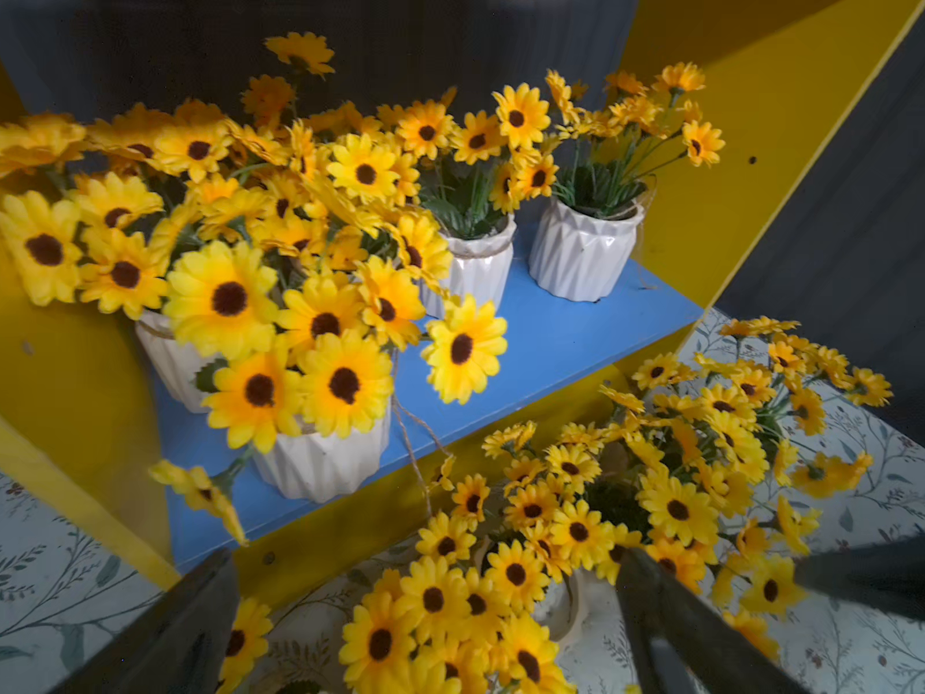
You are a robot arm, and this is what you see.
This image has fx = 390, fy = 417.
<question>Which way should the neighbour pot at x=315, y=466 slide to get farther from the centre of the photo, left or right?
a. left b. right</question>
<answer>a</answer>
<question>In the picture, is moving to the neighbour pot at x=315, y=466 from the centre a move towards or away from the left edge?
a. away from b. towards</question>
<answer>b</answer>
